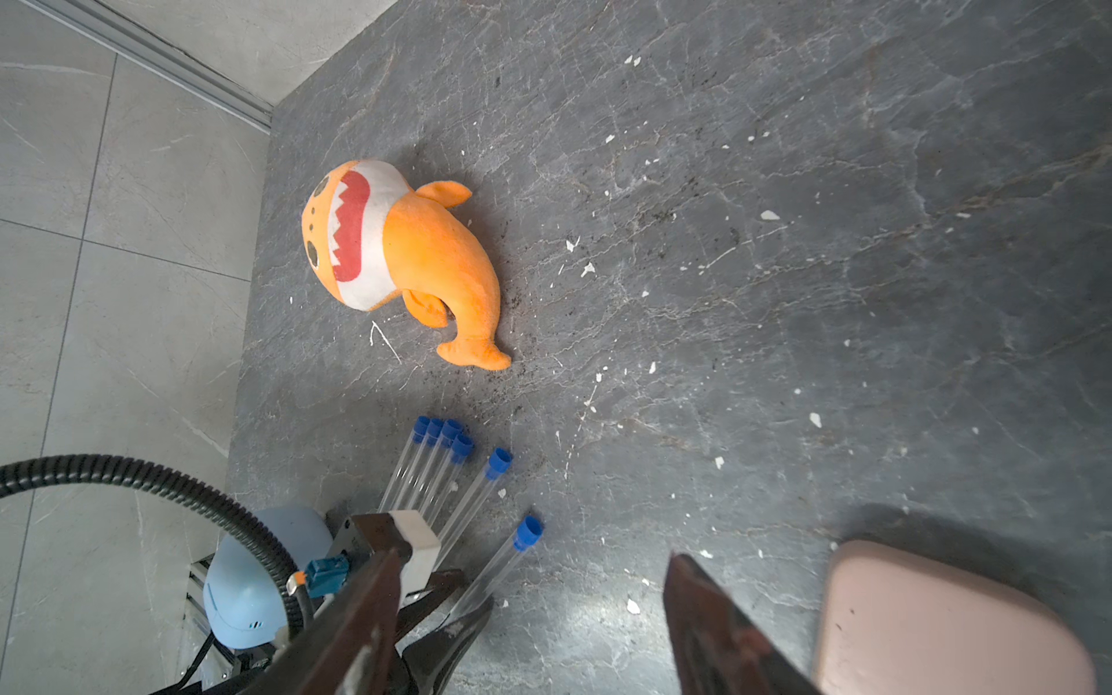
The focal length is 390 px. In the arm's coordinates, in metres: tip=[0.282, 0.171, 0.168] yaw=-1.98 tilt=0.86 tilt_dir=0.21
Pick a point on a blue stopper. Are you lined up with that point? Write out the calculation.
Blue stopper: at (530, 527)
Going straight down, the gripper lands at: (690, 492)
Offset right in the picture ~ -0.108 m
Offset up in the picture ~ -0.029 m
Picture right, in the arm's axes = (cos(yaw), sin(yaw)) = (cos(-1.98), sin(-1.98)) = (-0.398, -0.917)
Picture up, in the arm's axes = (-sin(yaw), cos(yaw)) = (0.917, -0.398)
Move = offset right * picture right + offset up * picture up = -0.108 * (-0.398, -0.917) + (-0.029) * (0.917, -0.398) = (0.016, 0.111) m
Target = tip + move = (0.282, 0.171) + (0.016, 0.111) = (0.298, 0.282) m
Length of the move = sqrt(0.016**2 + 0.111**2) = 0.112 m
Lined up (within 0.02 m)? 0.112 >= 0.02, so no
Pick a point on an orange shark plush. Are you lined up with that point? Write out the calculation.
Orange shark plush: at (388, 244)
Going straight down, the gripper lands at: (690, 492)
Offset right in the picture ~ -0.194 m
Offset up in the picture ~ 0.162 m
Picture right, in the arm's axes = (cos(yaw), sin(yaw)) = (cos(-1.98), sin(-1.98)) = (-0.398, -0.917)
Picture up, in the arm's axes = (-sin(yaw), cos(yaw)) = (0.917, -0.398)
Move = offset right * picture right + offset up * picture up = -0.194 * (-0.398, -0.917) + 0.162 * (0.917, -0.398) = (0.226, 0.113) m
Target = tip + move = (0.282, 0.171) + (0.226, 0.113) = (0.508, 0.284) m
Length of the move = sqrt(0.226**2 + 0.113**2) = 0.253 m
Lined up (within 0.02 m)? 0.253 >= 0.02, so no
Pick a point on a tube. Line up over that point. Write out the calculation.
Tube: at (414, 438)
Going straight down, the gripper lands at: (690, 492)
Offset right in the picture ~ -0.230 m
Offset up in the picture ~ 0.026 m
Picture right, in the arm's axes = (cos(yaw), sin(yaw)) = (cos(-1.98), sin(-1.98)) = (-0.398, -0.917)
Picture up, in the arm's axes = (-sin(yaw), cos(yaw)) = (0.917, -0.398)
Move = offset right * picture right + offset up * picture up = -0.230 * (-0.398, -0.917) + 0.026 * (0.917, -0.398) = (0.115, 0.201) m
Target = tip + move = (0.282, 0.171) + (0.115, 0.201) = (0.397, 0.372) m
Length of the move = sqrt(0.115**2 + 0.201**2) = 0.232 m
Lined up before the move (within 0.02 m)? 0.232 >= 0.02, so no
